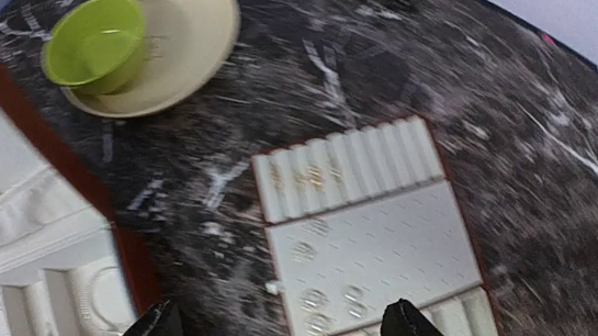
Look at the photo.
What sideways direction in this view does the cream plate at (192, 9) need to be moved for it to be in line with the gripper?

Right.

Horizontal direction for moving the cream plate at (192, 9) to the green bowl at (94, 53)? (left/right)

Left.

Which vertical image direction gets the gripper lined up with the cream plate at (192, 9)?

Up.

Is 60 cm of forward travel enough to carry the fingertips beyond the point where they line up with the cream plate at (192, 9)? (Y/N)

Y.

